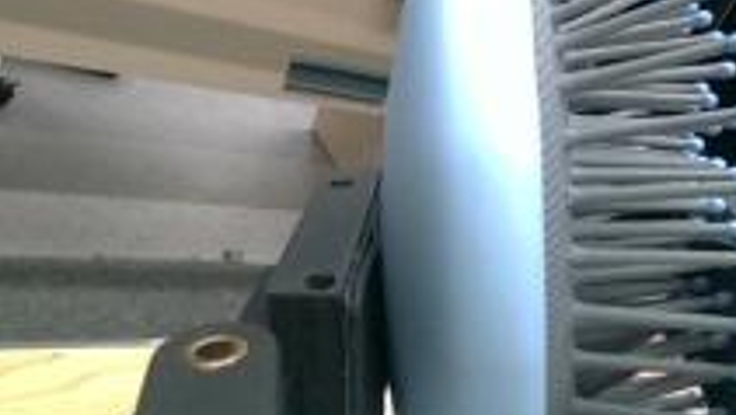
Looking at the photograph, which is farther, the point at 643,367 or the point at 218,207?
the point at 218,207

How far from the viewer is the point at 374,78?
1476 millimetres

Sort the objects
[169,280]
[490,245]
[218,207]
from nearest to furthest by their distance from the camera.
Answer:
[490,245] < [169,280] < [218,207]

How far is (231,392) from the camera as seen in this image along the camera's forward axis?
0.224 ft

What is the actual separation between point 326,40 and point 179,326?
56.3 centimetres

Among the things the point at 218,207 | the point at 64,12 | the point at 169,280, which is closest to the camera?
the point at 64,12

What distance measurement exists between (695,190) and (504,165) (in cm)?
2.7

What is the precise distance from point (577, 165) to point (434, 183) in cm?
2.0

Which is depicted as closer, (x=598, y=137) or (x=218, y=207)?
(x=598, y=137)

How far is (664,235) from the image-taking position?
0.09 meters

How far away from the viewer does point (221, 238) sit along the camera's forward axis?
1.59m

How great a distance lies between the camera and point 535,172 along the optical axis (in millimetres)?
78

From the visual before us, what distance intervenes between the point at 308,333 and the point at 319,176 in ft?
6.14

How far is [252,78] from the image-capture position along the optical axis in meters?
1.40

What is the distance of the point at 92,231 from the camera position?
147.7cm

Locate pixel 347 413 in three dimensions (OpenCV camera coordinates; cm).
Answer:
(-0.2, 2.1, 8.1)

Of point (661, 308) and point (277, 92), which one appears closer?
point (661, 308)

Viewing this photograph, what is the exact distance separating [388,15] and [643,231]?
1.36 metres

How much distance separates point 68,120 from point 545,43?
184.4 centimetres

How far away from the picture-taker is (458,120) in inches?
3.12

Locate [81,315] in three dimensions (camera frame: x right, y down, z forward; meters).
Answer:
(-0.458, 0.174, 1.296)

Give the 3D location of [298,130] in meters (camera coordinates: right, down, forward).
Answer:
(-0.186, -0.214, 2.125)

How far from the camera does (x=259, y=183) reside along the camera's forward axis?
5.967 feet
